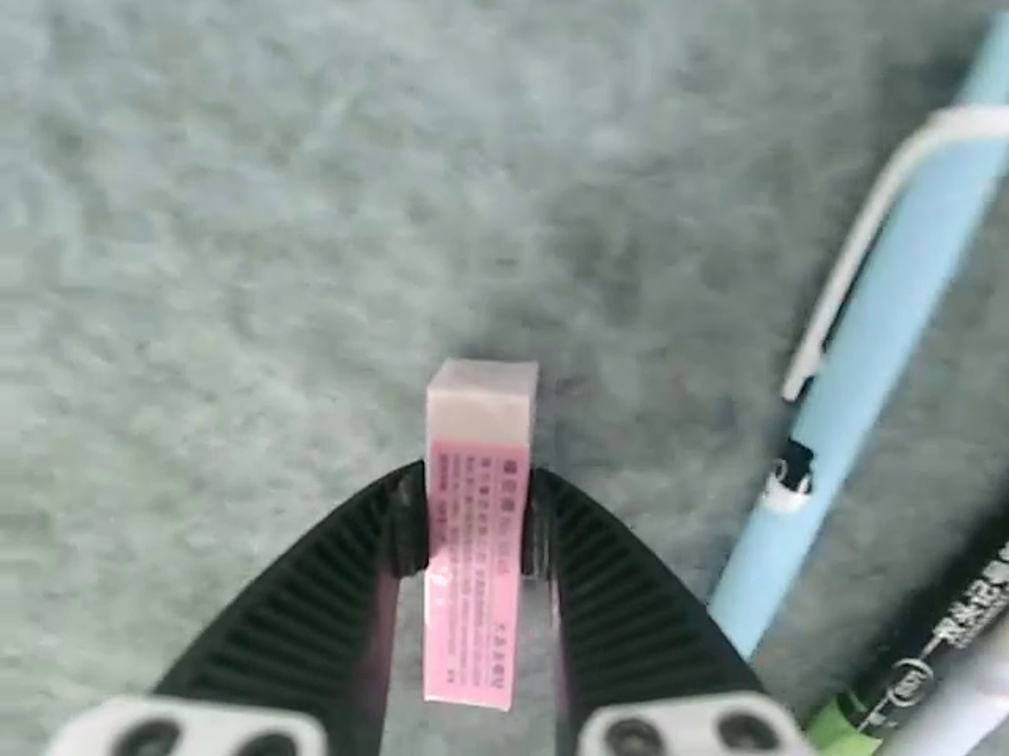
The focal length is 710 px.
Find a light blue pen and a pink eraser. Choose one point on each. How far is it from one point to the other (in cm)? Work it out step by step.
Light blue pen: at (883, 361), depth ≈ 11.2 cm
Pink eraser: at (478, 419), depth ≈ 10.8 cm
Difference in the image plane ≈ 6.4 cm
Depth difference = 11.2 - 10.8 = 0.4 cm
Total distance = √(difference in the image plane² + depth difference²) = √(6.4² + 0.4²) = 6.4 cm
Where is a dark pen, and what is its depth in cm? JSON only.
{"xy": [930, 646], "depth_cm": 13.6}
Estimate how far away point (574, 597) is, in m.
0.098
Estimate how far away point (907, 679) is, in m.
0.140
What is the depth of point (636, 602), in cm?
9.6
